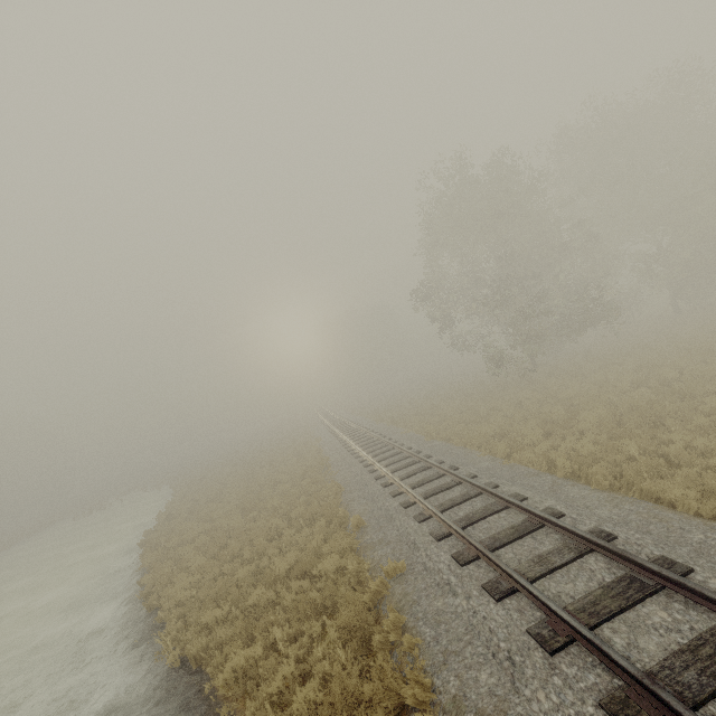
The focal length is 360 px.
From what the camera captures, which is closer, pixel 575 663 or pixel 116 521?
pixel 575 663

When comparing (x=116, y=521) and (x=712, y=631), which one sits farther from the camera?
(x=116, y=521)

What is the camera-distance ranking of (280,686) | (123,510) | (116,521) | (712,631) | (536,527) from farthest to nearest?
(123,510) → (116,521) → (536,527) → (280,686) → (712,631)

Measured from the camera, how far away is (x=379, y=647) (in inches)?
243

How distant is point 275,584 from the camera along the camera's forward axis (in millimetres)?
9664

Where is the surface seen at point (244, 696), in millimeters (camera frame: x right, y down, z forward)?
(-2100, 6259, 6621)

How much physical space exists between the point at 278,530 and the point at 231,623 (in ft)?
15.5

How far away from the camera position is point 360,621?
22.4 ft

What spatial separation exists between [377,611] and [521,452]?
7834 mm

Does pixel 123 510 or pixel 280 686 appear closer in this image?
pixel 280 686

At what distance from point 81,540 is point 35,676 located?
76.7 feet

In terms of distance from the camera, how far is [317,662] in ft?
21.4

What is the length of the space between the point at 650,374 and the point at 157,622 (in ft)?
69.6

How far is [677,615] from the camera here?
4.54 meters

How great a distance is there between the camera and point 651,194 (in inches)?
1054

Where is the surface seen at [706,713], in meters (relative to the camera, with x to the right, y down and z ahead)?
(3.39, 3.46, 3.48)

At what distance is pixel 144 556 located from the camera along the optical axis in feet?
49.9

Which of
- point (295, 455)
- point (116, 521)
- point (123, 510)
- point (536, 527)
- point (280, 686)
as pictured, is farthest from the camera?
point (123, 510)
